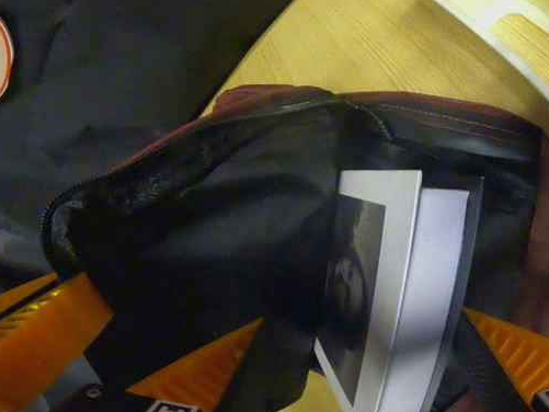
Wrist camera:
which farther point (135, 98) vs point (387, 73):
Point (135, 98)
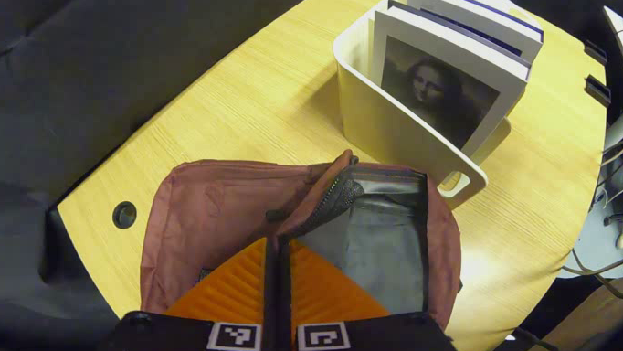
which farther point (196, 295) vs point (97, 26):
Point (97, 26)
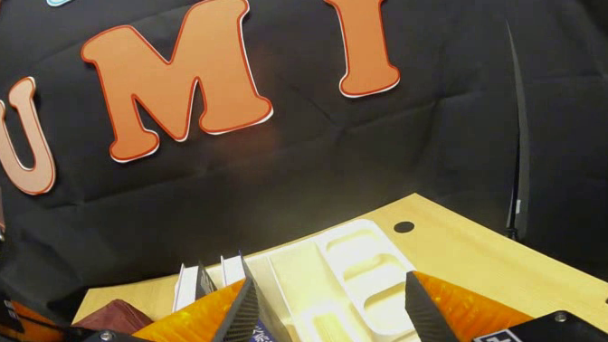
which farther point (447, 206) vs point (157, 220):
Point (447, 206)
